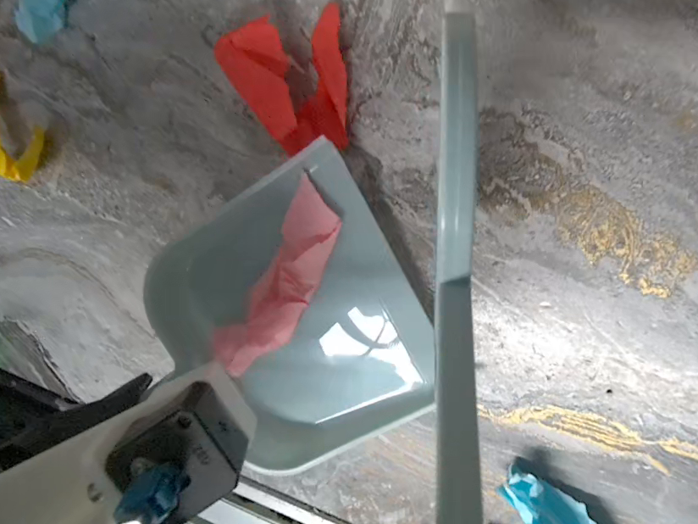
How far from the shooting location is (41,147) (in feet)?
1.32

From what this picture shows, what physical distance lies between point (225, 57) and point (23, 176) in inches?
7.55

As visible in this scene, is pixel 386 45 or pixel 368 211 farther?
pixel 368 211

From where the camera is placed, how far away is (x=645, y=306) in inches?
8.93

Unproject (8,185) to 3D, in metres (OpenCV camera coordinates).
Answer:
(-0.226, -0.050, 0.441)

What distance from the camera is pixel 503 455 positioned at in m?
0.28

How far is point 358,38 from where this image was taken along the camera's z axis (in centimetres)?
27.1

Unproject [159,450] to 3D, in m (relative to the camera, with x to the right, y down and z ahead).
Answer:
(-0.057, 0.056, 0.198)

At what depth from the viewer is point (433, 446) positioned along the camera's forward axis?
0.30 metres

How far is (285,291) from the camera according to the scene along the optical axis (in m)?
0.30

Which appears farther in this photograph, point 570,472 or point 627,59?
point 570,472

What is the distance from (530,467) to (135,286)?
266 mm

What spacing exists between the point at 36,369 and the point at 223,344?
9.14 inches

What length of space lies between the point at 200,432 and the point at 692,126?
20.6 centimetres

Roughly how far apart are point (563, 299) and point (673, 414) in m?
0.07

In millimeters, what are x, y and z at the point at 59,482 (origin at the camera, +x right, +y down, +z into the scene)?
(-92, 68, 212)

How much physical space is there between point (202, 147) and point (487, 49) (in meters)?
0.17

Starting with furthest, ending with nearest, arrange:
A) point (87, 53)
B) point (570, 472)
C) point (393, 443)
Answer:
point (87, 53), point (393, 443), point (570, 472)

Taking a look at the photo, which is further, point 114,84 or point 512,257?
point 114,84

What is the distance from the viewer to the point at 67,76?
15.09 inches

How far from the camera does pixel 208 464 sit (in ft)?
0.65

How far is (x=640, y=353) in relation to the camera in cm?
23.2

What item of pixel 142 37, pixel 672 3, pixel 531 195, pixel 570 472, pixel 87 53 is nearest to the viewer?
pixel 672 3
